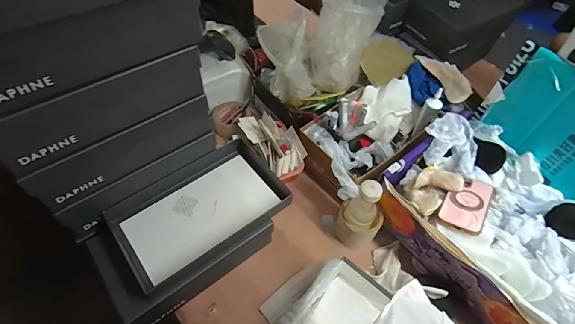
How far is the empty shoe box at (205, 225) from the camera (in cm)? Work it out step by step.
Edges: (123, 255), (267, 165)
Actual size ≈ 32.6 cm
Size in pixels = √((267 - 123)² + (255 - 165)²) = 170 px
Focal length ≈ 330 px
Distance from the camera = focal length · actual size / size in pixels = 330 · 32.6 / 170 = 63.3 cm
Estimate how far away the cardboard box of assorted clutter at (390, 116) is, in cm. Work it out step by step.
Edges: (307, 151), (408, 77)
Actual size ≈ 30.0 cm
Size in pixels = √((408 - 307)² + (151 - 77)²) = 125 px
Distance from the camera = focal length · actual size / size in pixels = 330 · 30.0 / 125 = 79.2 cm
